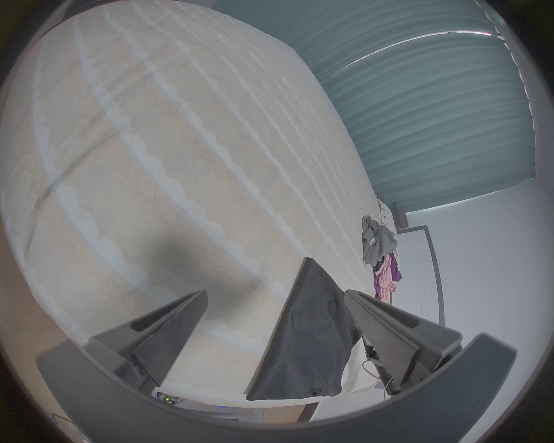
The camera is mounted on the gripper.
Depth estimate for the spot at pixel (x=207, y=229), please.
0.139 m.
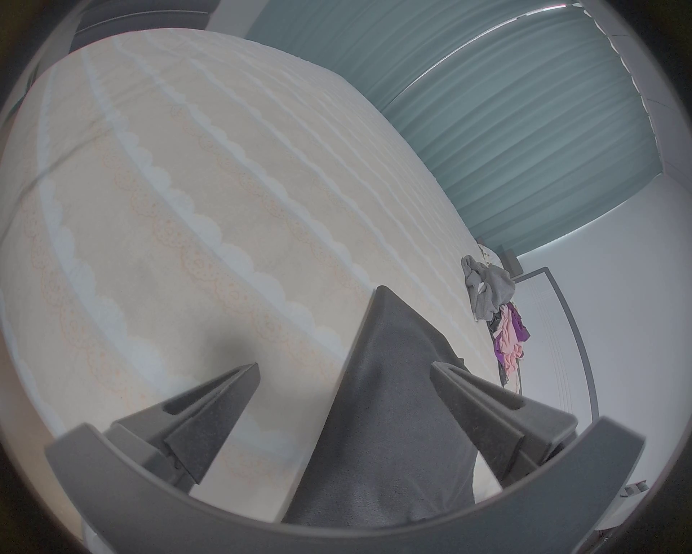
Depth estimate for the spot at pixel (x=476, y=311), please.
0.419 m.
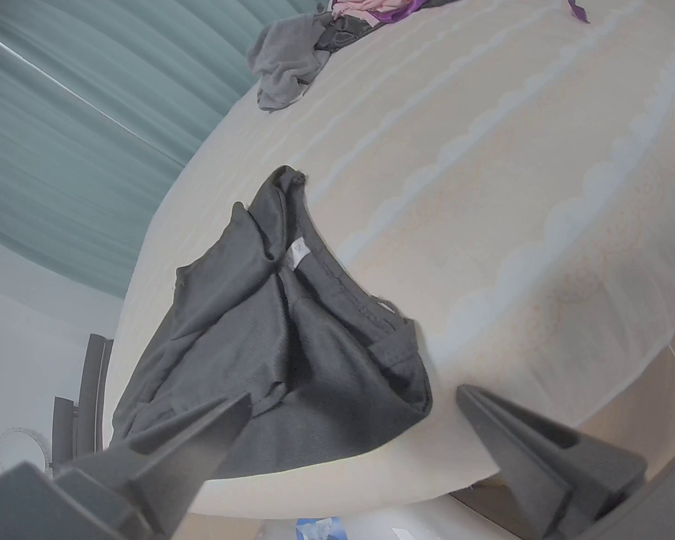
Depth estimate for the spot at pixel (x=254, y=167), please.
0.308 m.
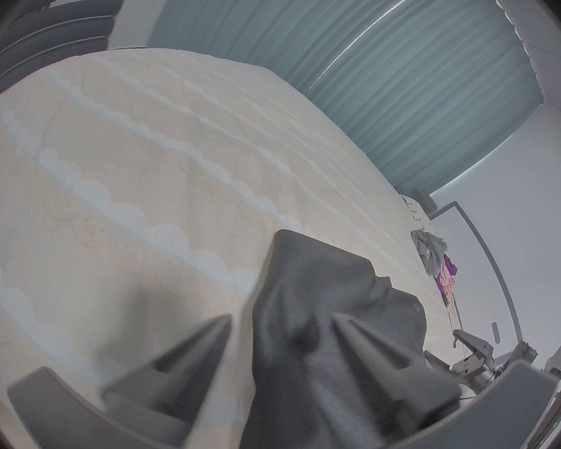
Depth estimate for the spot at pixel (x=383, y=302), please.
0.182 m.
